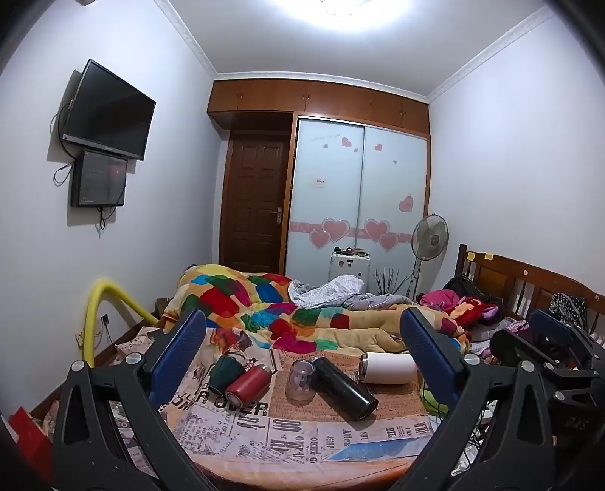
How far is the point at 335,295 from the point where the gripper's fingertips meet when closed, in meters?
1.10

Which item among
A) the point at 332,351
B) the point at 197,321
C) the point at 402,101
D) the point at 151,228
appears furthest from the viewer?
the point at 402,101

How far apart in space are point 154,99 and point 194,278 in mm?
1400

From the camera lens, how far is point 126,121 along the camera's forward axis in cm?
95.3

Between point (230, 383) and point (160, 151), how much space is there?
1.82 m

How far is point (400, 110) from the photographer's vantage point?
7.175 ft

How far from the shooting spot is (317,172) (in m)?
2.33

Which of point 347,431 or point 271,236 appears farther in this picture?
point 271,236

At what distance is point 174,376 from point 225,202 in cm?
313.6

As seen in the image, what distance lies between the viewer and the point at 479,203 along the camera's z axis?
142.7 centimetres

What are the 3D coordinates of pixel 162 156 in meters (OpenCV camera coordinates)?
(-1.163, -0.715, 1.556)

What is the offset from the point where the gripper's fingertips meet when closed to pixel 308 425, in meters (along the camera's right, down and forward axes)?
(0.010, 0.341, 0.241)

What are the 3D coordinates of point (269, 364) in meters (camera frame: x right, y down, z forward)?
(-0.114, 0.398, 0.685)

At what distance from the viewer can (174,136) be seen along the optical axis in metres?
1.67

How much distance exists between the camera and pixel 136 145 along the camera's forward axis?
1115mm

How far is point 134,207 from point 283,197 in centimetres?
192.2

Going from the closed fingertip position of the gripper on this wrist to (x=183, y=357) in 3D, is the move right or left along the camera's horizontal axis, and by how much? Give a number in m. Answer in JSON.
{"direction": "left", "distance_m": 0.051}

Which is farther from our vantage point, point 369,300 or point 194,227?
point 194,227

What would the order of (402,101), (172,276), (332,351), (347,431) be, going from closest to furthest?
(347,431)
(332,351)
(172,276)
(402,101)

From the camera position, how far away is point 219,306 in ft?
2.94

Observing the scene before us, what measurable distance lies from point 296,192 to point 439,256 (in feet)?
5.27

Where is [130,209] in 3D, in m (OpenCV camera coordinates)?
(-1.188, -0.232, 1.262)

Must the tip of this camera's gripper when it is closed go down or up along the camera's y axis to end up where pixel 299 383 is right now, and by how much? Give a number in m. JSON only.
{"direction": "down", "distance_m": 0.272}

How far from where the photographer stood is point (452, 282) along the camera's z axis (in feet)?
4.82

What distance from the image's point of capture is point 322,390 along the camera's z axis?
0.48m

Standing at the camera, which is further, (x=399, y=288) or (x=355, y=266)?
(x=399, y=288)

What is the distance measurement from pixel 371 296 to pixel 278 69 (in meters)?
2.46
